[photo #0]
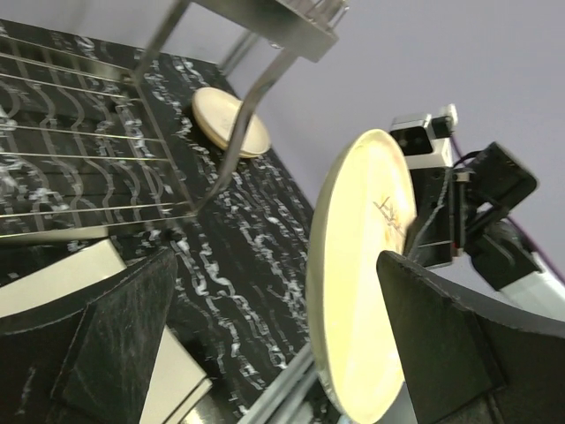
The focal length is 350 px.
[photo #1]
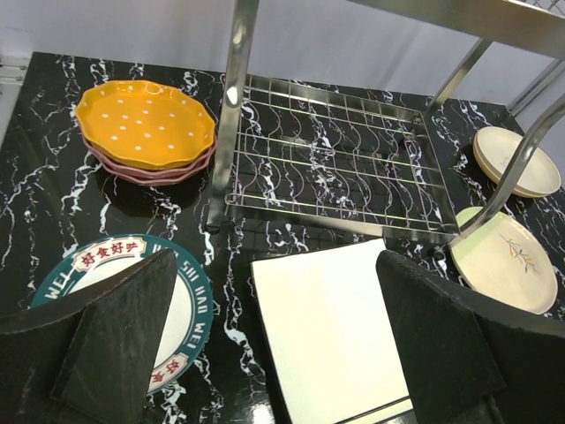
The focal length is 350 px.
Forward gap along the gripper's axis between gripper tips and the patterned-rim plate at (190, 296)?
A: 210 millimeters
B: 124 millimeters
B
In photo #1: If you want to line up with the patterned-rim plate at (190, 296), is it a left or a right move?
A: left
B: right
A
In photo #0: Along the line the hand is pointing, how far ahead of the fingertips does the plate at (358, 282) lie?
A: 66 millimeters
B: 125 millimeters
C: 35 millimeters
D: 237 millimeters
C
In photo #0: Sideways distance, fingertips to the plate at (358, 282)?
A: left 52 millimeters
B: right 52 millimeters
B
